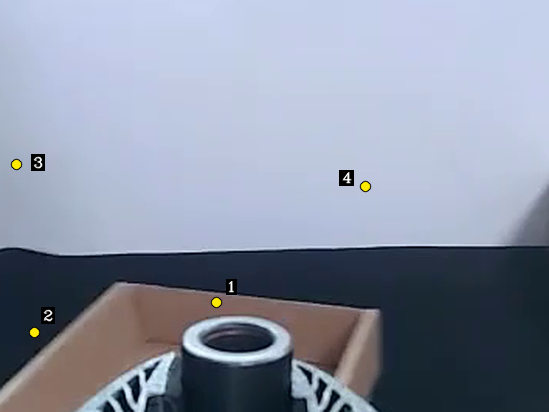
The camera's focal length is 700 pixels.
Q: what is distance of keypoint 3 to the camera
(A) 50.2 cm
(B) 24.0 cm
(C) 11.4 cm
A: (A) 50.2 cm
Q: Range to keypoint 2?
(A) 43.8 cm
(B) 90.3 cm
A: (A) 43.8 cm
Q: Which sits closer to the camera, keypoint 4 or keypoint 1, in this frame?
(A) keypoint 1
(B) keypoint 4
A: (A) keypoint 1
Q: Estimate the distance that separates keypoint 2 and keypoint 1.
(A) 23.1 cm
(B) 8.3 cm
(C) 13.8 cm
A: (C) 13.8 cm
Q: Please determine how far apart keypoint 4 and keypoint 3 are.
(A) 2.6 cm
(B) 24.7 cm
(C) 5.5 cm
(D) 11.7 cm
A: (B) 24.7 cm
